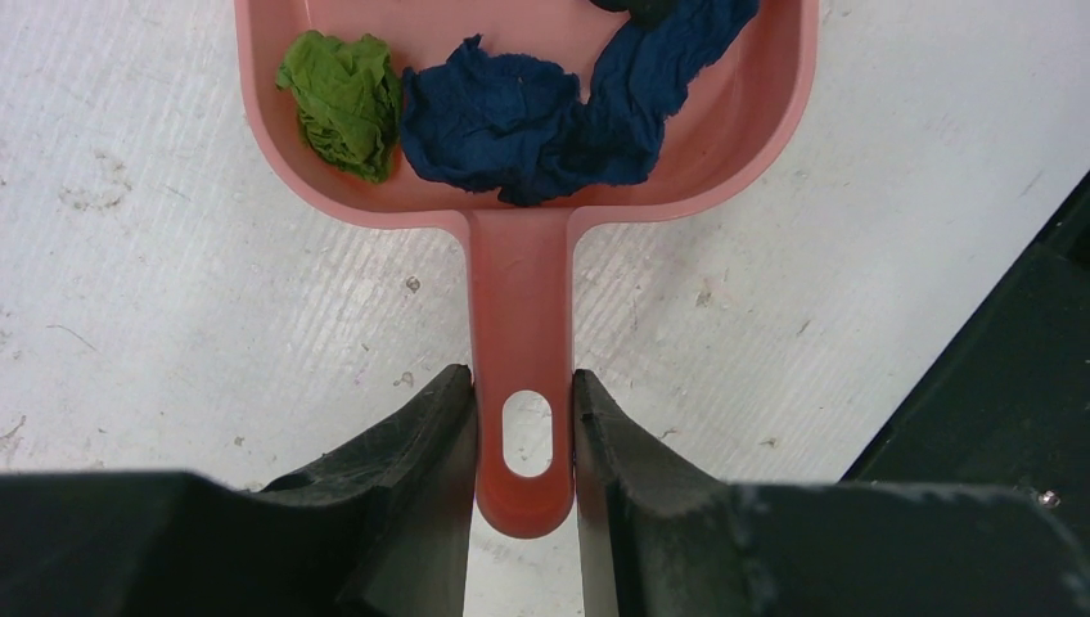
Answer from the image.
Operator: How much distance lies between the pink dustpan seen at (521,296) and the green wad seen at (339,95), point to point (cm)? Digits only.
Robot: 6.8
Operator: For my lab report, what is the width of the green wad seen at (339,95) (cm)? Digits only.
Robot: 2.6
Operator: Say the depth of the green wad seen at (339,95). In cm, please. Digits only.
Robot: 13.9
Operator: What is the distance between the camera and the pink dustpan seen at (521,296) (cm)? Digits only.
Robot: 13.6
